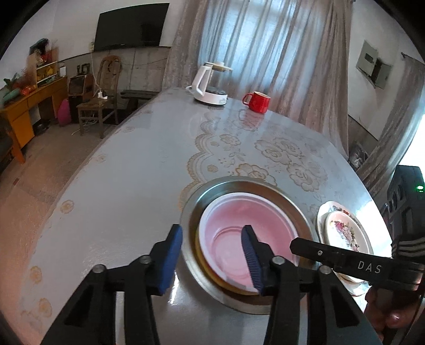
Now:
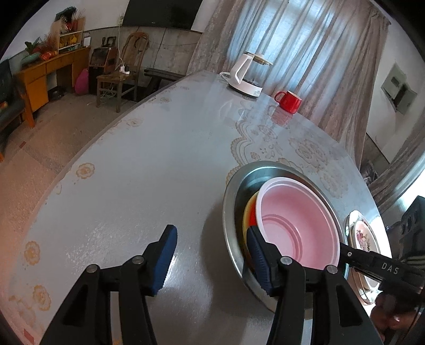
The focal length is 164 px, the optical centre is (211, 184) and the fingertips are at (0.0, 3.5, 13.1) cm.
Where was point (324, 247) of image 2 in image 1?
[285, 251]
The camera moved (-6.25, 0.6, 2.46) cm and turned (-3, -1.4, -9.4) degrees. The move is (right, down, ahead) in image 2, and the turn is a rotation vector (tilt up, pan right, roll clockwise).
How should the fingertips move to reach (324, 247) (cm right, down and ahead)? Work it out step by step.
Same point in image 1: (285, 251)
Lens distortion: too large to triangulate
Depth by eye ≈ 14.6 cm
Right of the camera ≈ 13.1 cm
Down from the camera ≈ 7.2 cm
From the fingertips = (right, down, depth) − fingertips = (13.1, 7.2, 14.6) − (0.0, 3.5, 13.1) = (13.1, 3.7, 1.5) cm
Between the fingers? no
